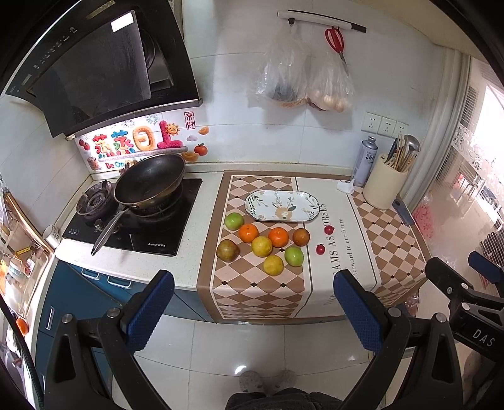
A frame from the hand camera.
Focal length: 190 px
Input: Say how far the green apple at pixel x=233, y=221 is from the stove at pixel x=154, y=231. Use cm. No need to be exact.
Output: approx. 30 cm
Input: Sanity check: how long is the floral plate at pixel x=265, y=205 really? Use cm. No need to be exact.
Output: approx. 28 cm
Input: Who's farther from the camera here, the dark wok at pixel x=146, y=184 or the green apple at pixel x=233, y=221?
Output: the dark wok
